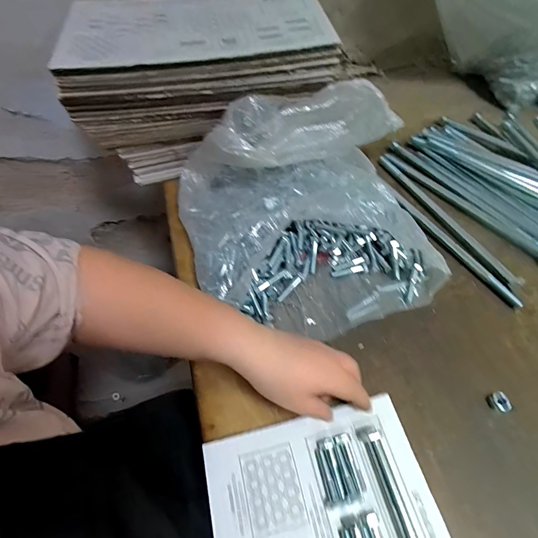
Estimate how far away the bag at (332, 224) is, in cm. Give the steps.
Endpoints: (251, 95), (330, 340)
Real size ≈ 30.2 cm
Apparent size = sqrt((330 - 251)^2 + (340 - 95)^2) = 257 px
Focal length ≈ 350 px
Distance = focal length * real size / apparent size = 350 * 30.2 / 257 = 41.1 cm
